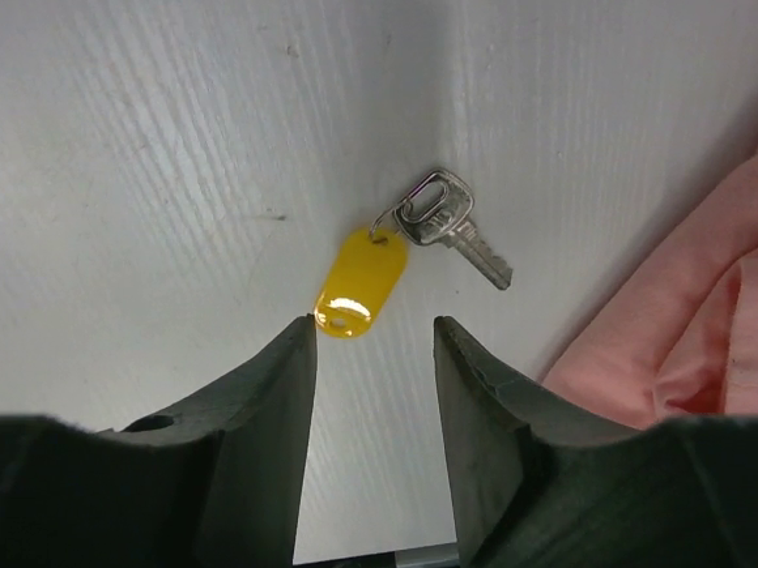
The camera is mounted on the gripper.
tcp to the yellow tag along the approach axis, how far
Report lengths in mm. Use a full sentence. Counting only the direction the gripper points, the yellow tag is ahead of the jaw tips by 26 mm.
Distance between end-effector fingertips and the pink cloth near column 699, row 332? Report lengths in mm. Use a full sentence. The straight-line distance between the gripper tips and the pink cloth is 99 mm.
How far do I shift left or right to line up with the yellow tag? Report lengths in mm. Use a full sentence. For the fingers to line up with the yellow tag, the hand should shift 2 mm to the left.
